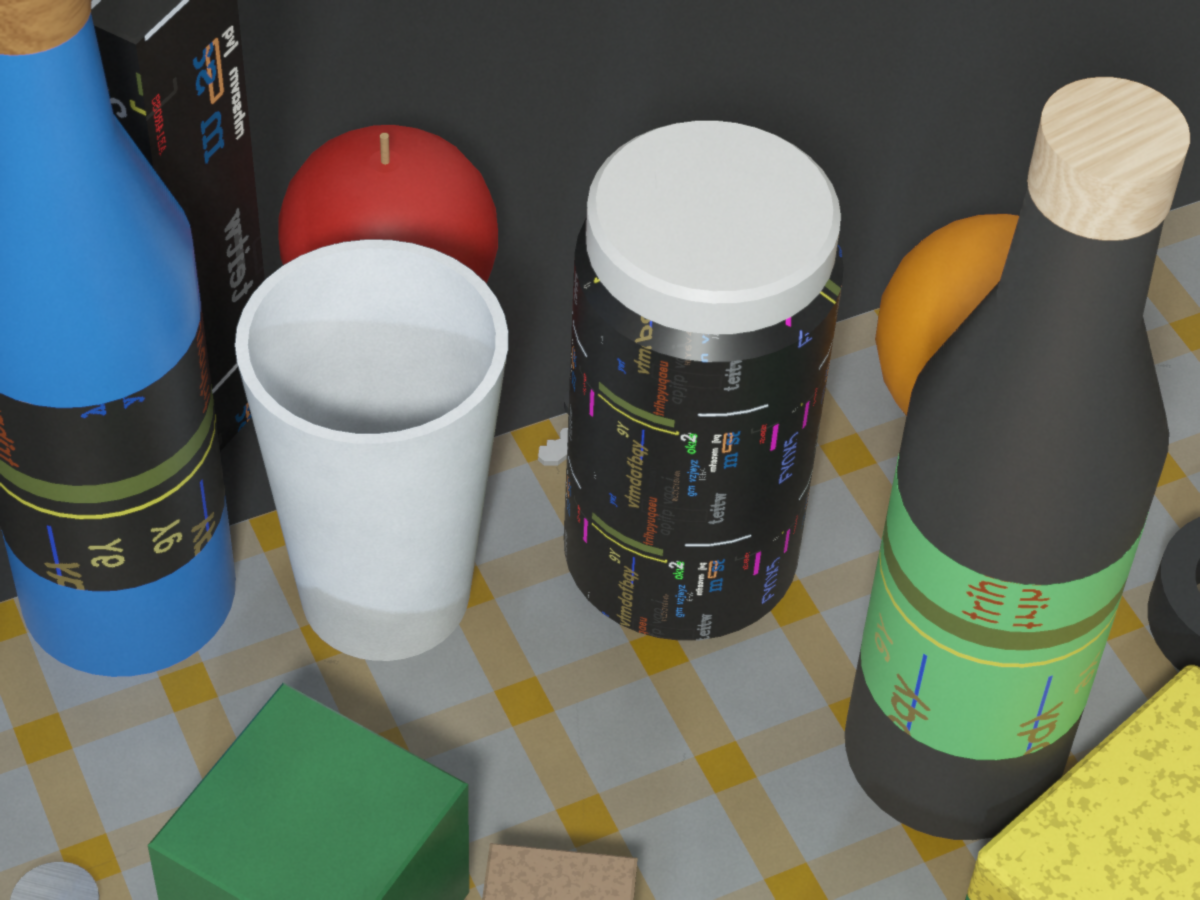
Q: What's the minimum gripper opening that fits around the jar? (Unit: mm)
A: 65 mm
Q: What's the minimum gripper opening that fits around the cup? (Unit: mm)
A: 61 mm
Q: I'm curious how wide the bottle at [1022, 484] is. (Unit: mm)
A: 59 mm
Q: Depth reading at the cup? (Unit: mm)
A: 640 mm
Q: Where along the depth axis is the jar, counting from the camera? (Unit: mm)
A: 625 mm
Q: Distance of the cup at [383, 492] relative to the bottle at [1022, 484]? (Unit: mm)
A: 163 mm
